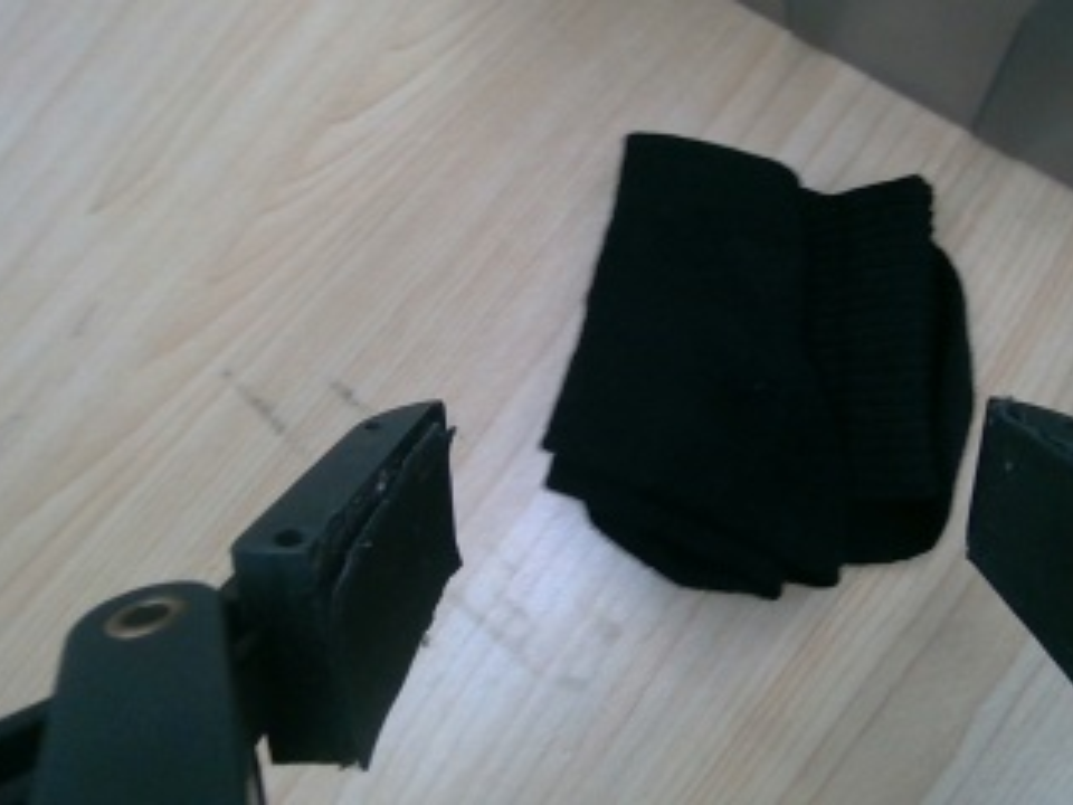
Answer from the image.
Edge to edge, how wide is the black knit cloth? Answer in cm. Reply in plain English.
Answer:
9.5 cm, roughly.
